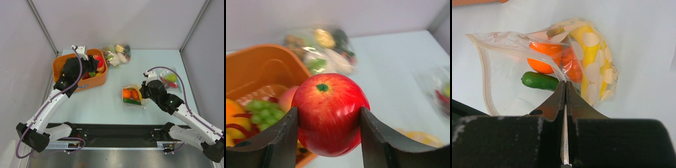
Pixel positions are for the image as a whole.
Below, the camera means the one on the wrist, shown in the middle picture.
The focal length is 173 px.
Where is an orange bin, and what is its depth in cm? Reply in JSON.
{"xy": [248, 72], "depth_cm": 41.8}
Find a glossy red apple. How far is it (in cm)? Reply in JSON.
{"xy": [330, 113], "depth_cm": 13.3}
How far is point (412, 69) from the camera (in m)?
0.67
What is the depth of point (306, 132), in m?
0.14
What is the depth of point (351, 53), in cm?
61.1
